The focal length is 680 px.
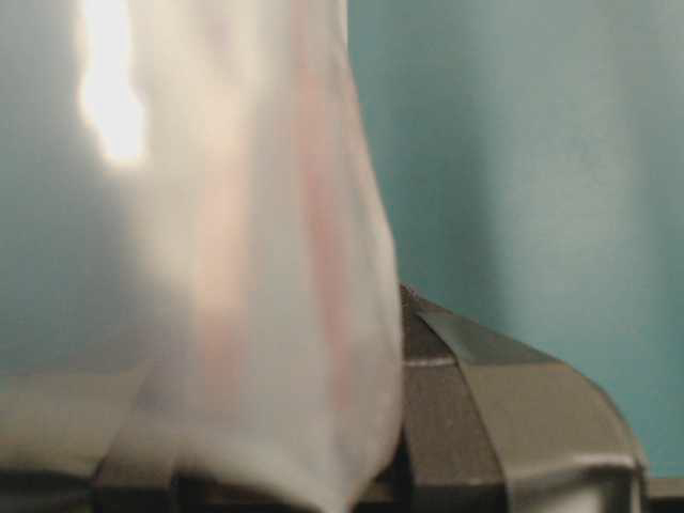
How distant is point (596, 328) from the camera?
16.0 cm

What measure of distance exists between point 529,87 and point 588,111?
0.047 ft

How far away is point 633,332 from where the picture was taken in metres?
0.148

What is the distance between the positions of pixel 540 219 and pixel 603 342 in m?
0.035

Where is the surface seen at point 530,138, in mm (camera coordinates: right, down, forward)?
(45, -26, 153)

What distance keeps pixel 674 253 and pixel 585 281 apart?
20 millimetres

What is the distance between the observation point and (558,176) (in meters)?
0.152

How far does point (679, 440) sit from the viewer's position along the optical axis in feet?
0.467

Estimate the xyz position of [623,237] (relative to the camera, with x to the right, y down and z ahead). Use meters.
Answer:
(0.065, -0.003, 0.150)

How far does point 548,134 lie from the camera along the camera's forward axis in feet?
0.503

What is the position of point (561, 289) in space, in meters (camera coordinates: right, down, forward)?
(0.051, 0.008, 0.150)

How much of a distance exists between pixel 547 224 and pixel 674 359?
39mm

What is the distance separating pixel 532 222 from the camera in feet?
0.495

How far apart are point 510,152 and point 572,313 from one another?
4.2 cm

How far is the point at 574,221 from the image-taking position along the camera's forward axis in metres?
0.151

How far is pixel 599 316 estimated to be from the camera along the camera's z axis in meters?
0.152

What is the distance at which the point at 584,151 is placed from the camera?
15.3cm
